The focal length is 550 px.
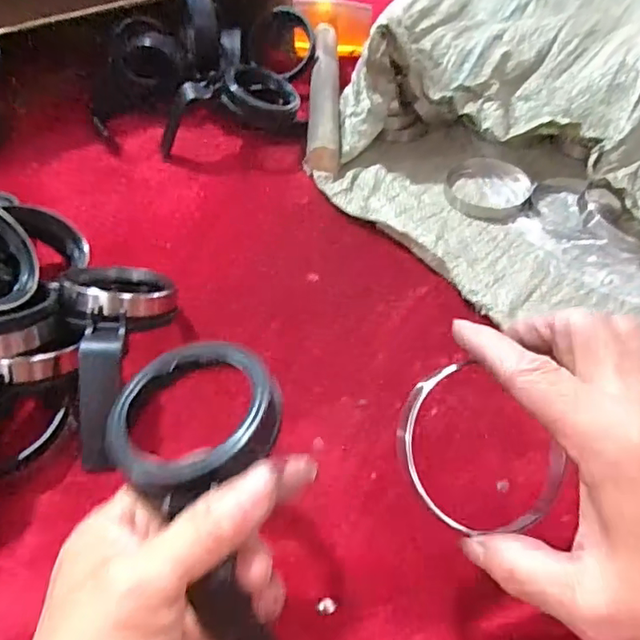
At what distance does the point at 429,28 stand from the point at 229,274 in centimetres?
33.0

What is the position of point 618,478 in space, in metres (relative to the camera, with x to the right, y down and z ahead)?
(0.094, 0.050, 0.173)

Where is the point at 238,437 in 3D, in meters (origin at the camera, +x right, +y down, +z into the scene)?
(-0.032, 0.046, 0.213)

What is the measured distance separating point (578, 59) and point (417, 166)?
0.598 ft

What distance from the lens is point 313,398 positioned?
0.333 m

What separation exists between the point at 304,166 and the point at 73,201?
0.195 metres

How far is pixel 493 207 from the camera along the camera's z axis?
1.526 ft

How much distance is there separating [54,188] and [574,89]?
1.525 feet

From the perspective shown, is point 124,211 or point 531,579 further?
point 124,211

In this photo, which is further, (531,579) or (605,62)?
(605,62)

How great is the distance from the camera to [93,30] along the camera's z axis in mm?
499

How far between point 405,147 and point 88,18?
0.312 m

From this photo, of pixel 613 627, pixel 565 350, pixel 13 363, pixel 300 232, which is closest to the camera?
pixel 613 627

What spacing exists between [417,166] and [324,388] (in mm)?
263

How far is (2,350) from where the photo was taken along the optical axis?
0.296m

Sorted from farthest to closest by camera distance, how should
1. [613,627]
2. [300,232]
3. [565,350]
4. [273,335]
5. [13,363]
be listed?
[300,232] > [273,335] > [13,363] > [565,350] > [613,627]

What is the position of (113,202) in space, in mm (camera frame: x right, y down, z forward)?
(-171, -97, 453)

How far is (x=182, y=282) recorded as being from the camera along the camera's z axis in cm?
39.5

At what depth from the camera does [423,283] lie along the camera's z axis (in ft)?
1.311

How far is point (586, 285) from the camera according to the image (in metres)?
0.401

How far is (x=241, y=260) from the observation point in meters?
0.414

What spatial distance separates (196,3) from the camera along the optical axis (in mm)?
484

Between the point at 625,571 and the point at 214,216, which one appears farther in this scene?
the point at 214,216
